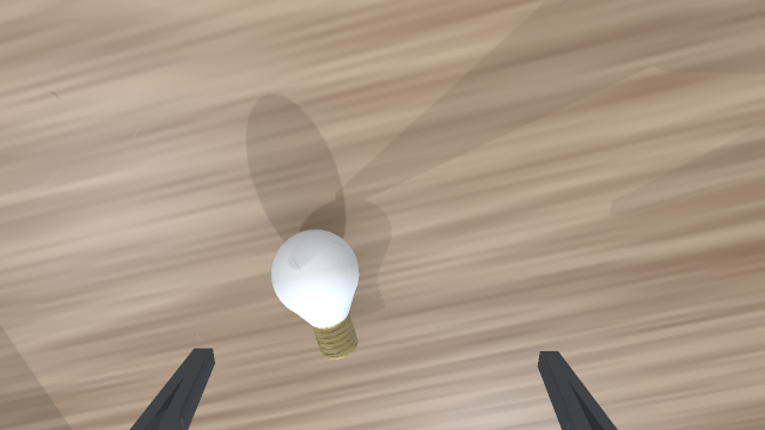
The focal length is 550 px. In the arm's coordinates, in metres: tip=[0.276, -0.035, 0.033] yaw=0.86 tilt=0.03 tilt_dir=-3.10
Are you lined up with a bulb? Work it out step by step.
Bulb: at (319, 287)
Where the gripper would land: (381, 258)
Offset right in the image ≈ -0.015 m
Offset up in the image ≈ 0.004 m
Image right, in the arm's axes = (cos(yaw), sin(yaw)) = (cos(0.86), sin(0.86)) = (0.652, 0.758)
Image up, in the arm's axes = (-sin(yaw), cos(yaw)) = (-0.758, 0.652)
Move = offset right × image right + offset up × image up = -0.015 × (0.652, 0.758) + 0.004 × (-0.758, 0.652) = (-0.013, -0.009) m
Target = tip + move = (0.276, -0.035) + (-0.013, -0.009) = (0.263, -0.044) m
Distance to move = √((-0.013)² + (-0.009)²) = 0.016 m
Lined up (within 0.02 m)? 0.016 < 0.02, so yes
